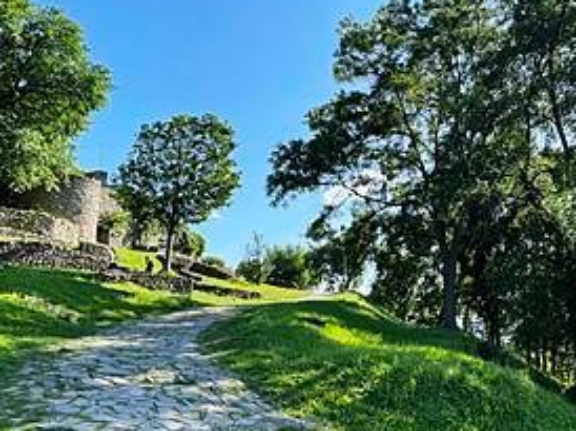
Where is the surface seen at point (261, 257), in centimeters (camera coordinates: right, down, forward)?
(-205, 411, 6035)

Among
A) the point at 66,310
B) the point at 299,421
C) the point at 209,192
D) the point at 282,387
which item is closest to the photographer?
the point at 299,421

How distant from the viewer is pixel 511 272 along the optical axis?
18.0 m

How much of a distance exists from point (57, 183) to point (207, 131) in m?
9.21

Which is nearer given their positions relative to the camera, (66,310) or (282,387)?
(282,387)

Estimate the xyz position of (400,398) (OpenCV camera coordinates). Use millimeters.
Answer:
(1958, 3110, 9976)

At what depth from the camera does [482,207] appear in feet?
73.6

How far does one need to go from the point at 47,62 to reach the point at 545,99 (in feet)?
79.7

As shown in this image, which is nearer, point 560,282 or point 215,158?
point 560,282

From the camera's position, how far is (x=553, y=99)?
1875cm

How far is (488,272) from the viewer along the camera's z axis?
20.9 meters

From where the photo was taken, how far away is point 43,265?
25646 millimetres

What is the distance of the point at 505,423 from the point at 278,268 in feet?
160

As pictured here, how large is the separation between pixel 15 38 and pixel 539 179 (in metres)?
26.5

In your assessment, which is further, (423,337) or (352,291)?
(352,291)

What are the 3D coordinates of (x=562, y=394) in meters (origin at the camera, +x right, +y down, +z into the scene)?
(7.90, 5.16, 15.97)

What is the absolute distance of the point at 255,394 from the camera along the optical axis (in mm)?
10312

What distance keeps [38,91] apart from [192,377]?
25.8 meters

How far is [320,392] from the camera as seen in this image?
10.2 meters

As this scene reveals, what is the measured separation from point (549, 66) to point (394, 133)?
8.31 metres

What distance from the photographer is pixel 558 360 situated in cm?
2977

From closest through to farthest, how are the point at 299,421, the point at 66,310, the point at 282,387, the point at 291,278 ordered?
the point at 299,421 → the point at 282,387 → the point at 66,310 → the point at 291,278

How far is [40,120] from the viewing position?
3320 cm
